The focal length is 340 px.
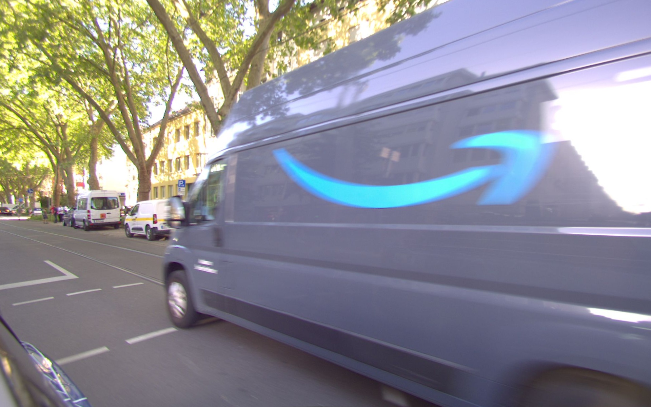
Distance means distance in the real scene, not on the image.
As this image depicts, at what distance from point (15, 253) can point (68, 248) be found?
167 cm

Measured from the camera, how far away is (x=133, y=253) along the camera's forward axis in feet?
37.2

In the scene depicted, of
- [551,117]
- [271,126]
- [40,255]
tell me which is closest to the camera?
[551,117]

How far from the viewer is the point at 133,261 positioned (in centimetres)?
946

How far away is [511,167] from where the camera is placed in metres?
1.54

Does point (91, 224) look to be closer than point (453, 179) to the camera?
No

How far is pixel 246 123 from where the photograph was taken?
3260 mm

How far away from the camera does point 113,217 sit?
73.4ft

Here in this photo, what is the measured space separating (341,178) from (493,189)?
0.97m

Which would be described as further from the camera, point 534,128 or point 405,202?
point 405,202

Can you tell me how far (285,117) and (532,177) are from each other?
1.91 metres

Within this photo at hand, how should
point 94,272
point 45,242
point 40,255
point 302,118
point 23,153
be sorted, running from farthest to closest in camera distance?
point 23,153 > point 45,242 > point 40,255 > point 94,272 > point 302,118

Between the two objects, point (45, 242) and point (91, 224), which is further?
point (91, 224)

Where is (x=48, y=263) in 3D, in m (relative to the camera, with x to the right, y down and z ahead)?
(-7.38, 1.60, 9.20)

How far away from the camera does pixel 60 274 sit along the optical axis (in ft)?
24.6

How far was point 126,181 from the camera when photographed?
58718mm

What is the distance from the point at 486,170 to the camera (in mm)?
1599

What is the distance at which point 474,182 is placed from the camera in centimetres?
166

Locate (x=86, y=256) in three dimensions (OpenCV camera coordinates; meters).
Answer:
(-7.25, 1.64, 10.49)

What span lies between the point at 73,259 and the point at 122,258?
144cm

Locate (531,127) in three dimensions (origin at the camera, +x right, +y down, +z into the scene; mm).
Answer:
(931, -320, 1494)

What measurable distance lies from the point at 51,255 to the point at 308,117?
11.9 meters

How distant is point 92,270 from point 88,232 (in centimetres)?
1700
